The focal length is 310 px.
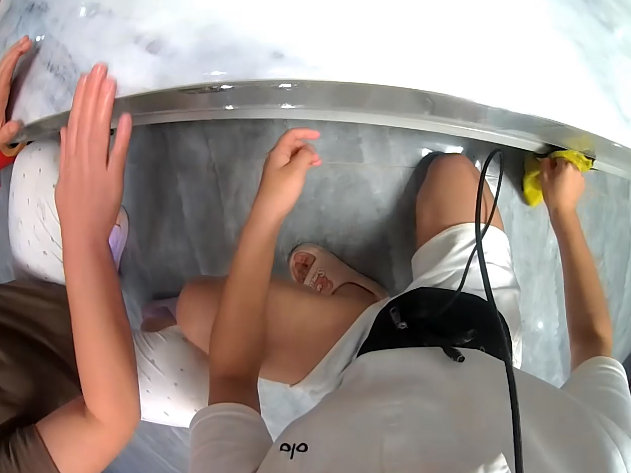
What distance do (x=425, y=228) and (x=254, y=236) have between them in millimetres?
327

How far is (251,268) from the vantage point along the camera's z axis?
33.5 centimetres

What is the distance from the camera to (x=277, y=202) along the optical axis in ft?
1.089

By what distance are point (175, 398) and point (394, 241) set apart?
0.542 m

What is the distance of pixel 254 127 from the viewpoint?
2.125 feet

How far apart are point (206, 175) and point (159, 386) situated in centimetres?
46.9

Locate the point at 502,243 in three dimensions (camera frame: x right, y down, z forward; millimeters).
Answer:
(310, 11, 451)

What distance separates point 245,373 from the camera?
36.1 cm

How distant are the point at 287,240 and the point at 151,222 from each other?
0.379 m

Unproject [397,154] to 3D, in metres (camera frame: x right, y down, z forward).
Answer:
(0.170, -0.175, 0.625)

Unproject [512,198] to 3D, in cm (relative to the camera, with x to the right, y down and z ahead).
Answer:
(46.0, -9.2, 62.1)

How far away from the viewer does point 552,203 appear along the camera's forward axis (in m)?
0.368

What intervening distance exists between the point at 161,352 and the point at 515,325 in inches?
22.09

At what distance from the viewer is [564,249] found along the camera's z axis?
0.350 meters

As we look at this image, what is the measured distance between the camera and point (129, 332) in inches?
11.66

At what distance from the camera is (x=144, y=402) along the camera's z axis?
1.330ft

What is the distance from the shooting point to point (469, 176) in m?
0.501
